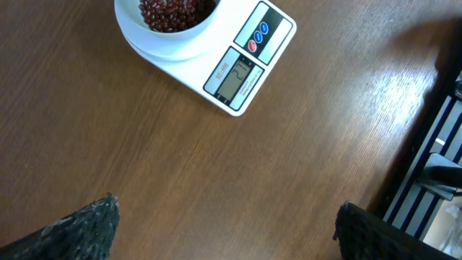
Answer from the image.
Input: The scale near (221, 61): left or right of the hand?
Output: left
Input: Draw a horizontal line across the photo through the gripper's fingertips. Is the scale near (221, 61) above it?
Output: yes
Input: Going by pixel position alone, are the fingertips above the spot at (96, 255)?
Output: yes
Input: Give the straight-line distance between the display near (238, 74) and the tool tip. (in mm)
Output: 238
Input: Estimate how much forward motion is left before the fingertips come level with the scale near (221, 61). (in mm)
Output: 242
